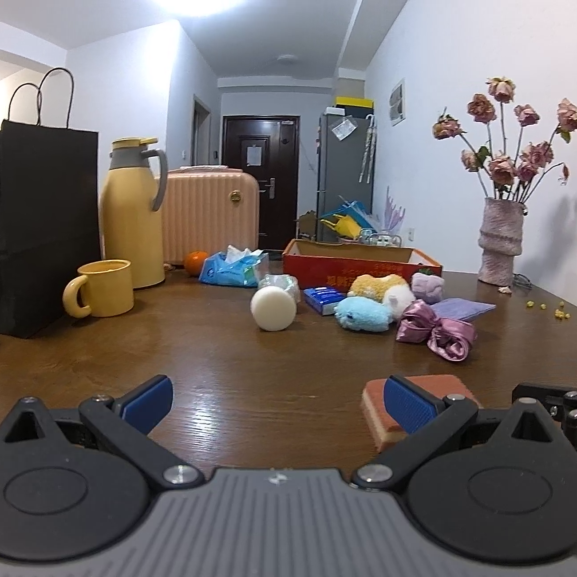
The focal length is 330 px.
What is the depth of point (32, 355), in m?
0.355
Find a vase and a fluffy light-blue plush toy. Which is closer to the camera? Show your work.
Vase: pixel (501, 229), depth: about 73.6 cm
Fluffy light-blue plush toy: pixel (356, 313), depth: about 47.1 cm
Compare the depths: 47.1 < 73.6
Closer: fluffy light-blue plush toy
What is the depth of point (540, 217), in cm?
79.8
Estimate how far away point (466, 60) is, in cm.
110.0
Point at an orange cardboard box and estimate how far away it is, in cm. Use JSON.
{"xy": [314, 263], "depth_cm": 65.3}
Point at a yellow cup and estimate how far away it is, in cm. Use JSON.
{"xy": [104, 283], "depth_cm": 48.1}
